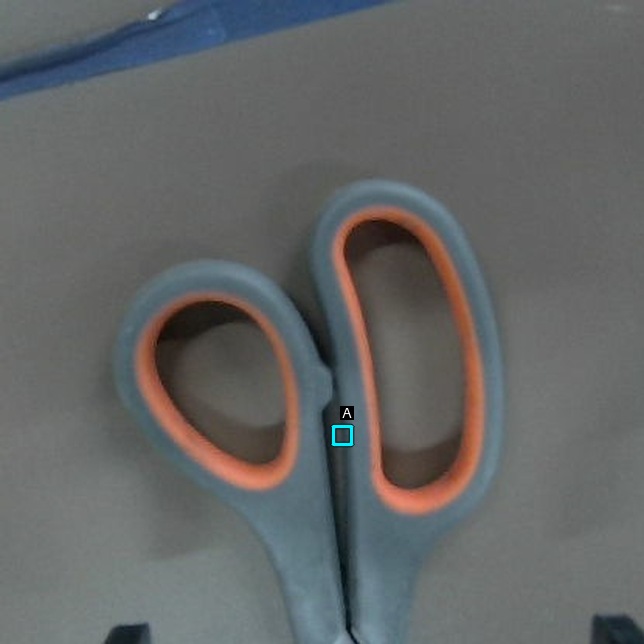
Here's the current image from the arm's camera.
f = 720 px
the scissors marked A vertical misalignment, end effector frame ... up 4 cm
